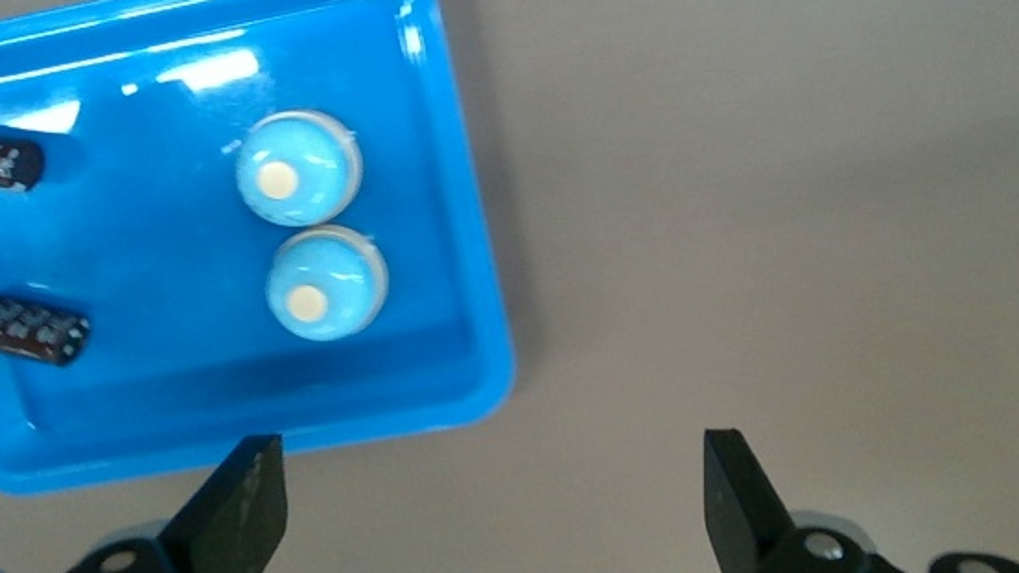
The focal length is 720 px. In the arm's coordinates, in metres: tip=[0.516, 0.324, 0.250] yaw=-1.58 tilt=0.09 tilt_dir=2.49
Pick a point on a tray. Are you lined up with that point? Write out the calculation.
Tray: pixel (140, 89)
Spot straight below the gripper: (539, 210)
Offset right in the image: about -0.223 m
Offset up in the image: about 0.072 m
Image right, in the arm's axes = (cos(yaw), sin(yaw)) = (cos(-1.58), sin(-1.58)) = (-0.009, -1.000)
Image up, in the arm's axes = (-sin(yaw), cos(yaw)) = (1.000, -0.009)
Move = offset right * image right + offset up * image up = -0.223 * (-0.009, -1.000) + 0.072 * (1.000, -0.009) = (0.074, 0.222) m
New position = tip + move = (0.516, 0.324) + (0.074, 0.222) = (0.590, 0.546) m
Length of the move = sqrt(0.074^2 + 0.222^2) = 0.234 m
Lined up (within 0.02 m)? 0.234 >= 0.02, so no
